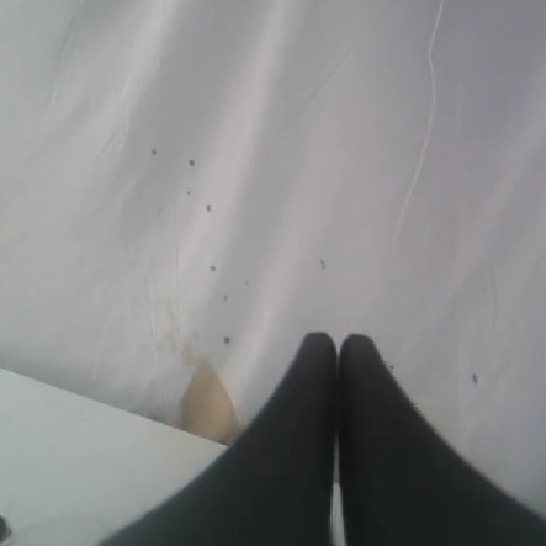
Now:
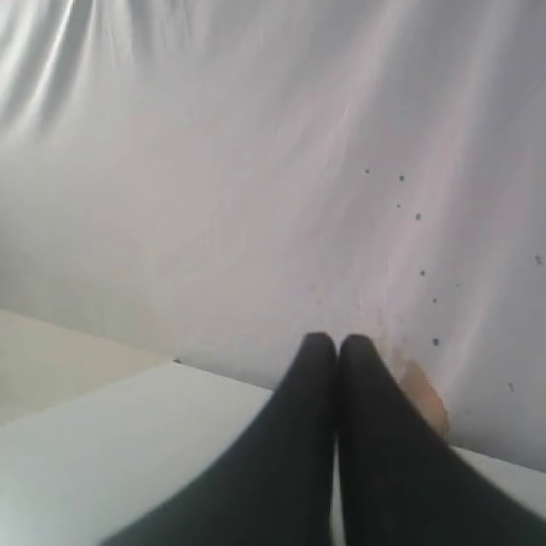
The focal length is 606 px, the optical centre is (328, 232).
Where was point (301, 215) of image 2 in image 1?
[83, 194]
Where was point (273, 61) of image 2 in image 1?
[48, 11]
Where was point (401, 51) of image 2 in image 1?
[191, 21]
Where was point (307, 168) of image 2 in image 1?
[89, 141]
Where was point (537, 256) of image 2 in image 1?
[325, 261]
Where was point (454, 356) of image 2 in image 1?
[243, 356]
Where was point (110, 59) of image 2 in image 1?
out of view
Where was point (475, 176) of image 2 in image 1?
[266, 171]
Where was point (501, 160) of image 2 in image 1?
[292, 157]
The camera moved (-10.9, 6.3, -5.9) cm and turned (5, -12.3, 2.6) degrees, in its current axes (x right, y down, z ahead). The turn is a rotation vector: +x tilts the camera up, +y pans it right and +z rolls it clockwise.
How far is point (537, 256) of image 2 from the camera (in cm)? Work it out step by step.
In image 1: (325, 261)
Lens distortion: small
Without the rotation = (325, 261) rotated by (-5, 12.3, -2.6) degrees = (460, 313)
Disparity in x = 460 - 537 = -77 px
Pixels from centre = 460 - 328 = 132 px
Depth = (focal length · move right - pixels from centre · move ahead) / disparity = (606 · (-10.9) - 132 · (-5.9)) / (-77) = (-6605.4 - (-778.8)) / (-77) = -5826.6 / (-77) = 75.7 cm
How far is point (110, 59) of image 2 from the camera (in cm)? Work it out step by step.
In image 1: out of view, so can't triangulate
Depth ≈ 115.7 cm
